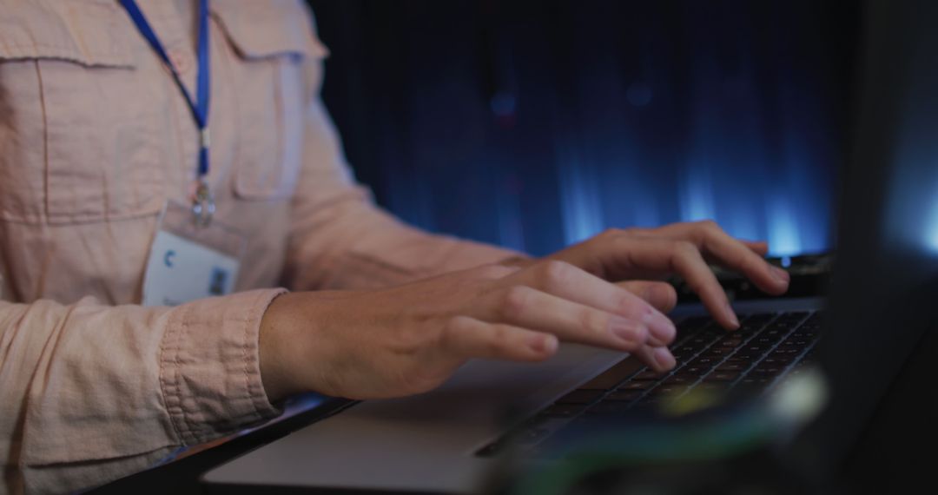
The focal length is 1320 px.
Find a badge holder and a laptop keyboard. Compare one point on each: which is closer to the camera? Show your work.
Badge holder: pixel (190, 258), depth ≈ 84.9 cm
Laptop keyboard: pixel (693, 370), depth ≈ 59.8 cm
Comparison: 59.8 < 84.9
Closer to the camera: laptop keyboard
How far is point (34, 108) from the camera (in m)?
0.73
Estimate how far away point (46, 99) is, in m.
0.74
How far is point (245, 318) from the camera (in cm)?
62.2
